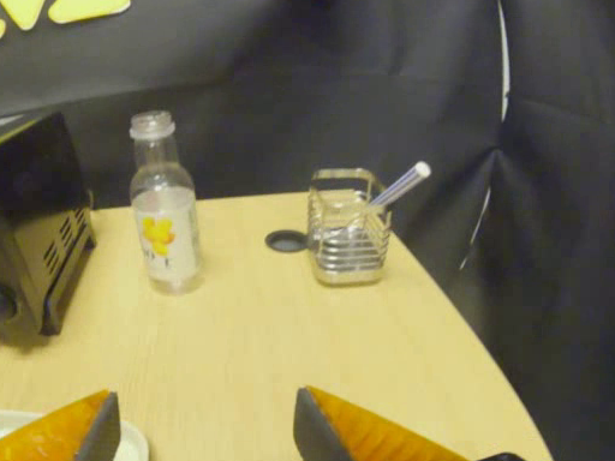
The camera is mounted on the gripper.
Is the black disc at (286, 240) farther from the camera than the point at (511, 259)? Nope
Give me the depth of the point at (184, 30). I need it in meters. 0.561 meters
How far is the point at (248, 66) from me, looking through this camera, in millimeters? 624 millimeters
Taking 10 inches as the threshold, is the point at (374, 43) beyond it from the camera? Yep
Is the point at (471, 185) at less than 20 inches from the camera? Nope
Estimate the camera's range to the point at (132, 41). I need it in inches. 21.4 inches
